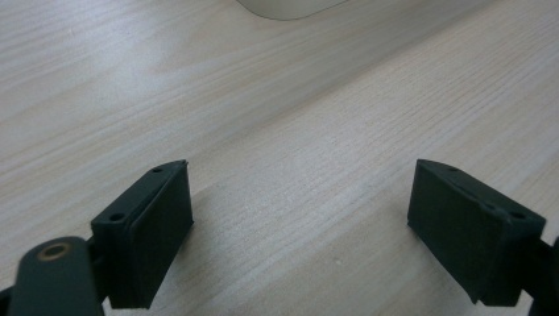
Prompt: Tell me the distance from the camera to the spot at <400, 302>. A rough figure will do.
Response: 9 cm

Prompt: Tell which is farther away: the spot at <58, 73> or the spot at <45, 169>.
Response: the spot at <58, 73>

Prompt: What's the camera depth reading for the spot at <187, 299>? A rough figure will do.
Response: 9 cm

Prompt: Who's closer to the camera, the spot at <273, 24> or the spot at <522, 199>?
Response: the spot at <522, 199>

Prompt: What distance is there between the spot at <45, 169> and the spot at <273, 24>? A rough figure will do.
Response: 13 cm

